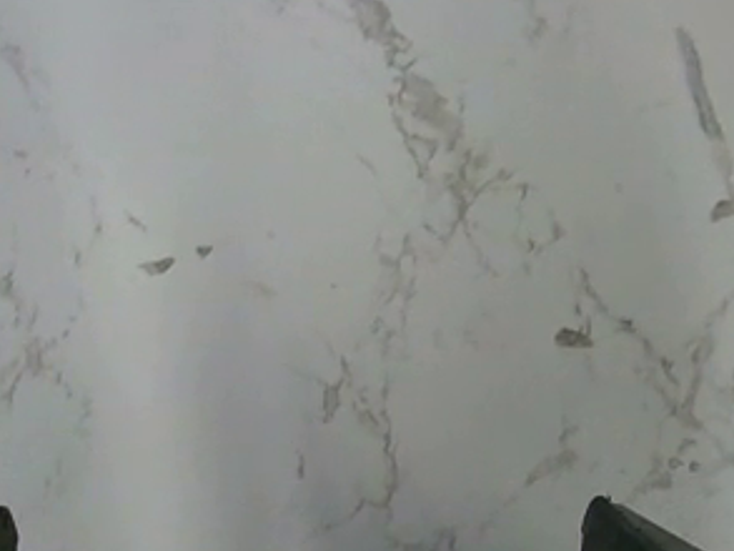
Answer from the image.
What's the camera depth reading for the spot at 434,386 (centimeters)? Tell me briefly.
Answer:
Somewhere near 28.9cm.
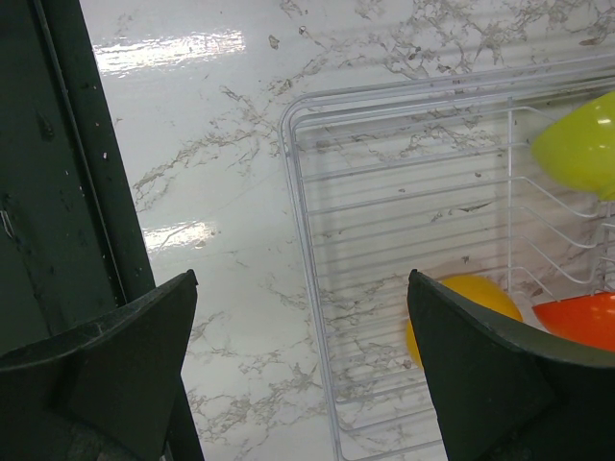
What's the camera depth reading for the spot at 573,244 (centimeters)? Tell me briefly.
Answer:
Somewhere near 39.8cm.
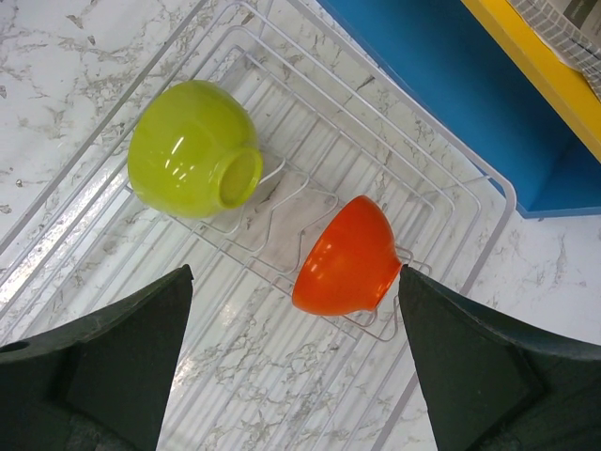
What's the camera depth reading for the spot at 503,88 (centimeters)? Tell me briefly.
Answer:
Somewhere near 45.0cm.
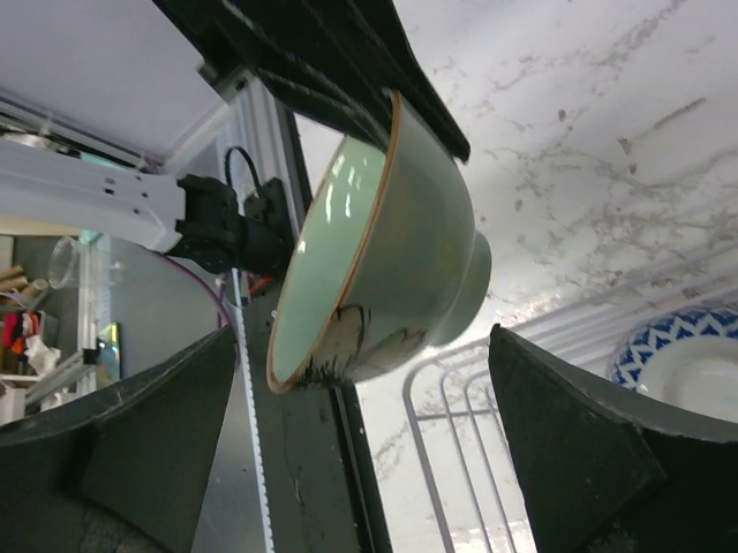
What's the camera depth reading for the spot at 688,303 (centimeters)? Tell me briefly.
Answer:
Somewhere near 30.8cm.
